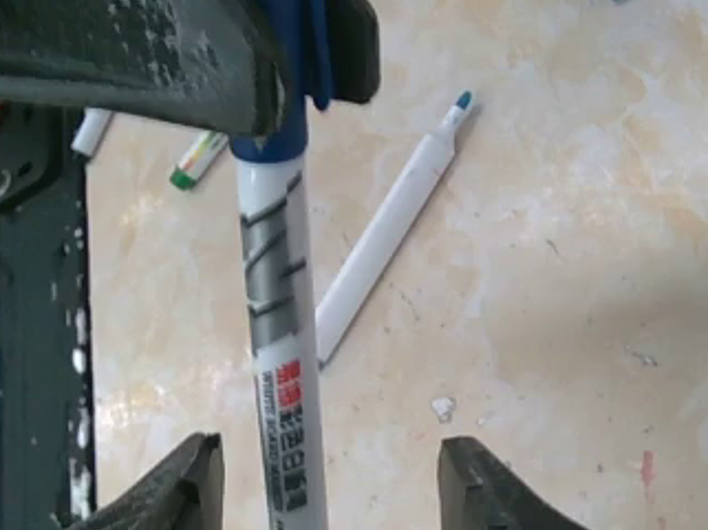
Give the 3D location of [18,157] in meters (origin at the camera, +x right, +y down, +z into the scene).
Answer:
(-0.170, -0.054, 0.443)

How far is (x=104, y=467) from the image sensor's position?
357 mm

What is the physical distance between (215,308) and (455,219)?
0.358ft

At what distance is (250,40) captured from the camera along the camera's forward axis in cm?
10.4

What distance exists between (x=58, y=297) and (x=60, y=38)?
0.304 metres

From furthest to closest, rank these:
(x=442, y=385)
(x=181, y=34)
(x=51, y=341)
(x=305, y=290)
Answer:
1. (x=51, y=341)
2. (x=442, y=385)
3. (x=305, y=290)
4. (x=181, y=34)

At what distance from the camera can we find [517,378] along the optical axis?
0.871 feet

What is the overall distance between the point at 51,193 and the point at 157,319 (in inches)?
4.38

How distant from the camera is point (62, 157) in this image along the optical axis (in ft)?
1.430

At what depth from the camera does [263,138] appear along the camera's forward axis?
11.7 centimetres

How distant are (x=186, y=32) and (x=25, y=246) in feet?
1.160

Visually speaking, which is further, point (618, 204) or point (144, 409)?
point (144, 409)

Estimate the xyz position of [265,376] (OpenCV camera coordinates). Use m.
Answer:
(-0.014, 0.017, 0.134)

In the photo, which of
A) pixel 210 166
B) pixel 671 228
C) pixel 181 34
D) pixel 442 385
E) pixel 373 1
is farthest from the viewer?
pixel 210 166

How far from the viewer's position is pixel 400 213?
0.989 feet

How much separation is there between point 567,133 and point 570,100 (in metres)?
0.012

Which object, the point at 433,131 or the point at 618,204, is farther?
the point at 433,131

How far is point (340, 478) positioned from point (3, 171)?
0.865 ft

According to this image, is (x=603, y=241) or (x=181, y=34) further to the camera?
(x=603, y=241)

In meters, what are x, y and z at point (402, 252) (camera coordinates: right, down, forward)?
(0.017, -0.004, 0.304)

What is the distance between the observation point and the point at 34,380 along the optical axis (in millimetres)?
397

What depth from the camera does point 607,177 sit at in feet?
0.882

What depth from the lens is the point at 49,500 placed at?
0.368m
